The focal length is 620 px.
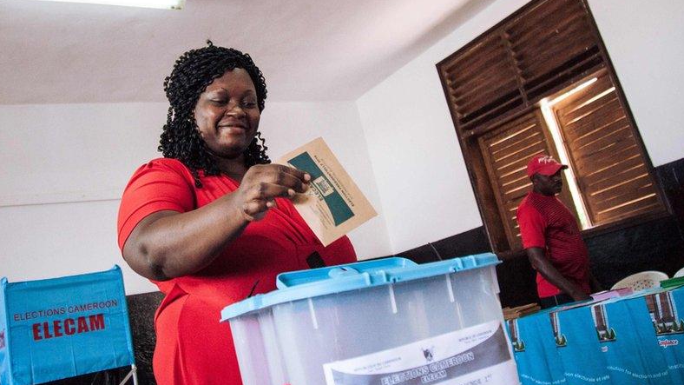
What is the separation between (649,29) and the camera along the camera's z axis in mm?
3915

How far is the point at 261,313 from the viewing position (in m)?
0.88

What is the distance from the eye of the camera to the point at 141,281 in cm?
465

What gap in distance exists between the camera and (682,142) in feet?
12.4

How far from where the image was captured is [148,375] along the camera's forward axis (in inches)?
174

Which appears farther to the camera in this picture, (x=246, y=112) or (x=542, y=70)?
(x=542, y=70)

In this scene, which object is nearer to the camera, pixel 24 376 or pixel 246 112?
pixel 246 112

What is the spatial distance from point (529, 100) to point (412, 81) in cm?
133

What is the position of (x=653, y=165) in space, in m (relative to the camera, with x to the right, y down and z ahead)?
(1.96, -0.17, 3.94)

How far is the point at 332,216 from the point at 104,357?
10.2 feet

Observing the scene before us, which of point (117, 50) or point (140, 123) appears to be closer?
point (117, 50)

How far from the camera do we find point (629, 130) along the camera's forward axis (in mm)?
4125

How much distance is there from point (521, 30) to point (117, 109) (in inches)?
129

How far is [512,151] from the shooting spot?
16.3 ft

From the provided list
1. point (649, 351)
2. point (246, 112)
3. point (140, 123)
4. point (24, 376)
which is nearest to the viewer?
point (246, 112)

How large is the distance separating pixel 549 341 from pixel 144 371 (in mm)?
2882

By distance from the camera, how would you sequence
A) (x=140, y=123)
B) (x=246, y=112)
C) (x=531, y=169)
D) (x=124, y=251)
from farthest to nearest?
1. (x=140, y=123)
2. (x=531, y=169)
3. (x=246, y=112)
4. (x=124, y=251)

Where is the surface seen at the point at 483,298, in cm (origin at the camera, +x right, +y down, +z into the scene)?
(21, 16, 91)

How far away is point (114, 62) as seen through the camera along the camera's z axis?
14.6 ft

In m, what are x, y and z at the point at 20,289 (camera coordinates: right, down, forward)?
(-1.80, 0.55, 3.42)

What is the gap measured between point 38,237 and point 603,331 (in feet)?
12.6

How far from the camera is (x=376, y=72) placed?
5844 millimetres

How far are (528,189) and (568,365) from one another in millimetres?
2352
